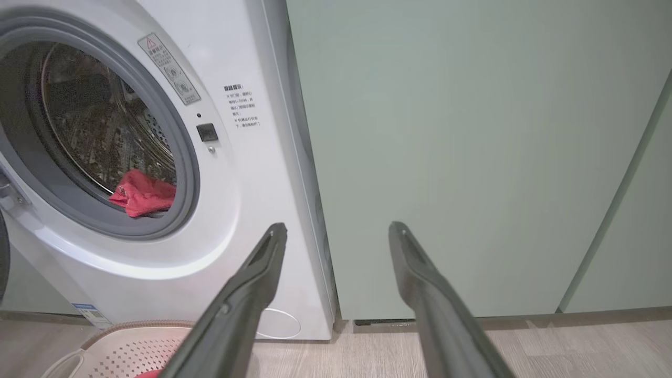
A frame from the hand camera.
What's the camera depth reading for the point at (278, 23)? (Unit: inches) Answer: 10.7 inches
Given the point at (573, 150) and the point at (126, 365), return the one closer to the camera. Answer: The point at (573, 150)
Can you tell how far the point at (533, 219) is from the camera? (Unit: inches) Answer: 15.1 inches
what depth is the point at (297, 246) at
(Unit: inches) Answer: 16.7 inches
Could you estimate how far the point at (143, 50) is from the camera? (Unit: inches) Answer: 11.6 inches
